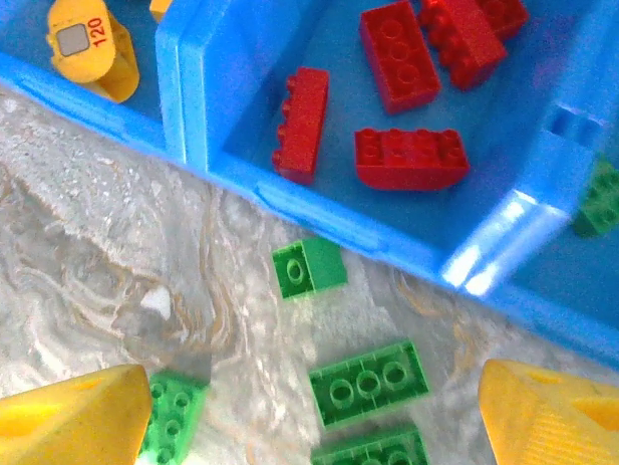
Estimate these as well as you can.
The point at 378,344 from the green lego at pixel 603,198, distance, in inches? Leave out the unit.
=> 6.3
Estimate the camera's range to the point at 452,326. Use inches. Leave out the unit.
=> 9.6
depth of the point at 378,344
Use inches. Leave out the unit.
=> 9.6
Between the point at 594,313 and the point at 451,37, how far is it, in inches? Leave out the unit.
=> 7.6
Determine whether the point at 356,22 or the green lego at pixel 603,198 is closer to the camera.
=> green lego at pixel 603,198
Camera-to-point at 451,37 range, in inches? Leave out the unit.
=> 9.5
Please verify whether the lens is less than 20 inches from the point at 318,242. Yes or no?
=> Yes
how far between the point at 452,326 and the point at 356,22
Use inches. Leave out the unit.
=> 8.4
